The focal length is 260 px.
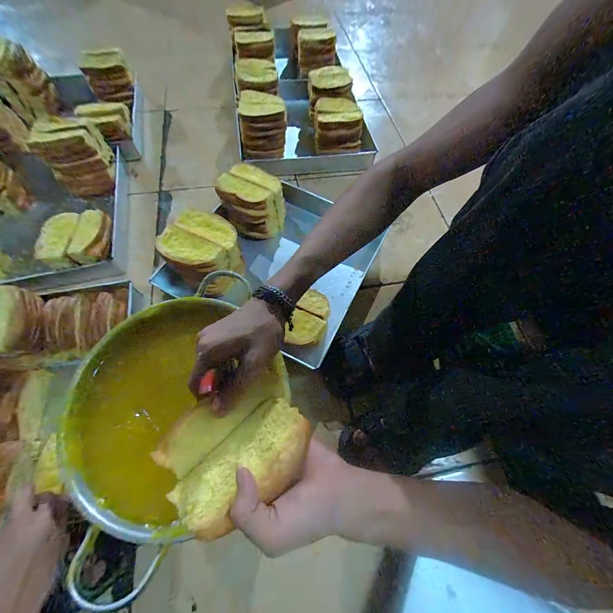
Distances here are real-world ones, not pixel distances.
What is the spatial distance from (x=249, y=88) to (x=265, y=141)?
156 millimetres

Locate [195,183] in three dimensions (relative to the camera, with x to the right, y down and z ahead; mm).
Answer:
(-345, -383, 808)

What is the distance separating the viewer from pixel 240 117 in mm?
674

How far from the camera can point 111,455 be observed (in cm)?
33.1

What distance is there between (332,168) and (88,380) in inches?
30.85

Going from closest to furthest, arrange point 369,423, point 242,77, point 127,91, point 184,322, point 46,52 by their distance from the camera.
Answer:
point 184,322, point 369,423, point 242,77, point 127,91, point 46,52

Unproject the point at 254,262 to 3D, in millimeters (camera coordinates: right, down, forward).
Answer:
(-132, -111, 652)

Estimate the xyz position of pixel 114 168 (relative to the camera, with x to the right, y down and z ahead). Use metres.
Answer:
(-0.521, -0.376, 0.705)

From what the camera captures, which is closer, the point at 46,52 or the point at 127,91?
the point at 127,91

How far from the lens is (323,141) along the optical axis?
75.3 centimetres

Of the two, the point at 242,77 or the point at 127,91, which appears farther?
the point at 127,91

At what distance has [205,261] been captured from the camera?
48.7 centimetres

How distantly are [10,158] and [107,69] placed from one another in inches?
15.59

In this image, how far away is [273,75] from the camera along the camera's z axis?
2.622 ft

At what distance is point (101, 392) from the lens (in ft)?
1.192

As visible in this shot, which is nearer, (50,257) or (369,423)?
(369,423)

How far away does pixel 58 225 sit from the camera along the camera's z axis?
0.574m

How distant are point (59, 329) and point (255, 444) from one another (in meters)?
0.507

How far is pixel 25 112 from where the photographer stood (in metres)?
0.832

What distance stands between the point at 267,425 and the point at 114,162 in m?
0.835

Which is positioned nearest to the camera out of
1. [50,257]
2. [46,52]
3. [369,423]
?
[369,423]

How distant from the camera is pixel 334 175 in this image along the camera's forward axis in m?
0.816

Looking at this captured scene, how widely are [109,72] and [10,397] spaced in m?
0.972
